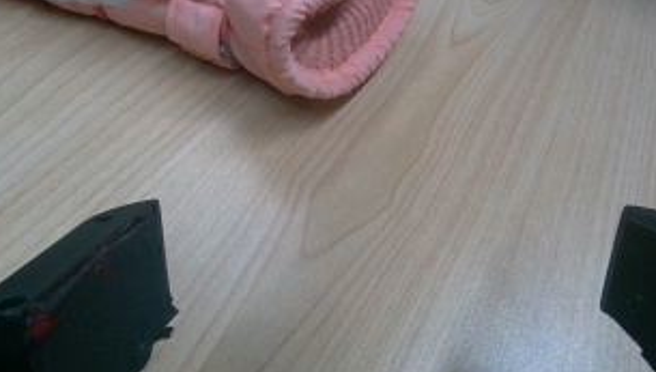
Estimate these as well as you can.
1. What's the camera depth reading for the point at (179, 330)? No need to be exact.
113 mm
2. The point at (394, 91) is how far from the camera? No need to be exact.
182 mm
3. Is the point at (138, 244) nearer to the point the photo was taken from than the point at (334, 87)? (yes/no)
yes
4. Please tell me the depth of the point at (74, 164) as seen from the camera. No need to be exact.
144 mm
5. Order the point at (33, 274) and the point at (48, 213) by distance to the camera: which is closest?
the point at (33, 274)
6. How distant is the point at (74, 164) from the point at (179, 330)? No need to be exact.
66 mm
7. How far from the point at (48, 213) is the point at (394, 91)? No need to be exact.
124 mm
